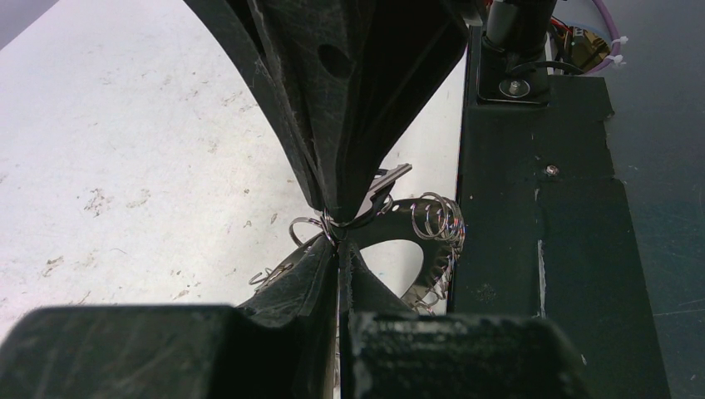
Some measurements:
Find the difference in distance from the camera, pixel (323, 76) versus pixel (480, 324). In cm, please. No need to be exact.
Answer:
5
is pixel (599, 312) closer than 40 centimeters to the camera
Answer:
Yes
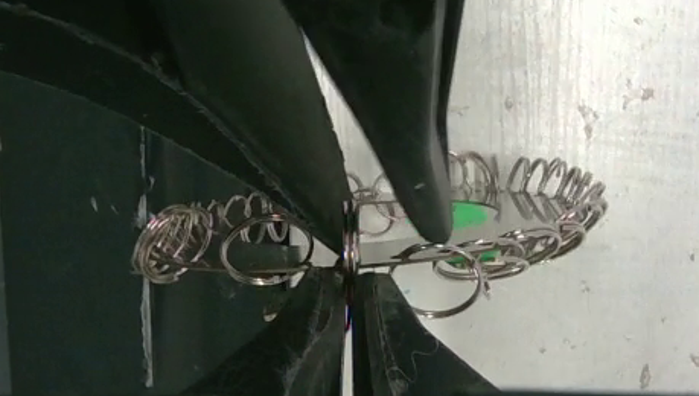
Find the difference in distance from the camera, pixel (588, 61) versus pixel (334, 302). In cm, please. No need to be exact.
Answer:
15
is pixel (291, 93) closer than 7.3 centimeters to the camera
Answer:
No
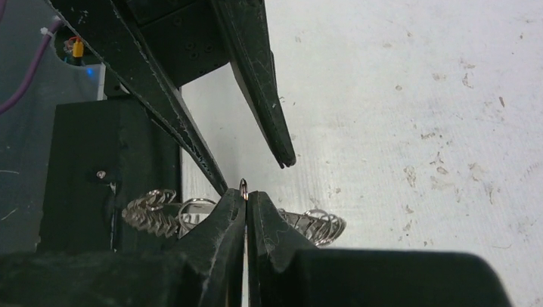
is pixel (15, 125) closer than 59 centimeters to the camera
Answer:
Yes
